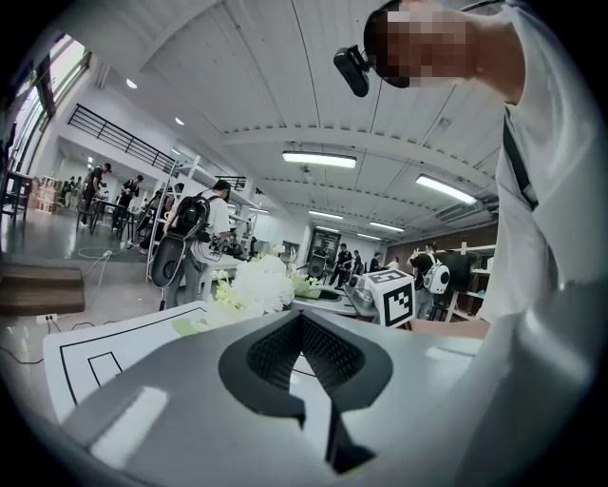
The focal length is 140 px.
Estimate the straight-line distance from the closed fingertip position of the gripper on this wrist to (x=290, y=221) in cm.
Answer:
454.7

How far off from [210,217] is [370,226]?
14.871ft

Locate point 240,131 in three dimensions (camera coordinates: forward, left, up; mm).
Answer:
(2143, 1117, 2021)

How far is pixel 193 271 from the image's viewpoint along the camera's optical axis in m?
1.143

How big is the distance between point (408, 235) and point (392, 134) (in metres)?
3.961

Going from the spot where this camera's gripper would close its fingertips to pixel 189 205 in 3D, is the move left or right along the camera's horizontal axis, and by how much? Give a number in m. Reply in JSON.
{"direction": "left", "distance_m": 0.966}

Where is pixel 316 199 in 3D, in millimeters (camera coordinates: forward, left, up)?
(4459, -481, 1355)

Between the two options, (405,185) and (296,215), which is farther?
(296,215)

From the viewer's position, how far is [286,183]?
13.000 ft

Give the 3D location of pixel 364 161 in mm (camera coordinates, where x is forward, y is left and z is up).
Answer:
(2327, -1155, 1487)

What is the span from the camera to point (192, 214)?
103.2 cm

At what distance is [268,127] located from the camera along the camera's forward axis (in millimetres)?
2009

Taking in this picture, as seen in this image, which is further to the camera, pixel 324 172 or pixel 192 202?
pixel 324 172

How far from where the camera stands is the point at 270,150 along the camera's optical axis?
8.758 feet

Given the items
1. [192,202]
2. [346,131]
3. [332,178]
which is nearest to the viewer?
[192,202]

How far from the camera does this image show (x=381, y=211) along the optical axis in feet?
13.946

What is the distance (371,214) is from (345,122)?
11.780 feet

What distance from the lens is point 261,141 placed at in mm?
2087

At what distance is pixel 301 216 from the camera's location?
4514 mm

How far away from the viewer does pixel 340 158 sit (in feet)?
6.324

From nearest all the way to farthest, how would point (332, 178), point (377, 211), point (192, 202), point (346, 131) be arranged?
point (192, 202)
point (346, 131)
point (332, 178)
point (377, 211)

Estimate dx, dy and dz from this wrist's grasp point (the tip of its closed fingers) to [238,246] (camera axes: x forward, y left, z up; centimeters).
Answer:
(308.0, 147.2, -6.7)

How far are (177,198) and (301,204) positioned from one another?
11.121 ft

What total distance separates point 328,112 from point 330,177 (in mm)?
1790

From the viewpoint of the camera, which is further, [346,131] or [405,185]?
[405,185]

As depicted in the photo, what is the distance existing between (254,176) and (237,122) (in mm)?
1792
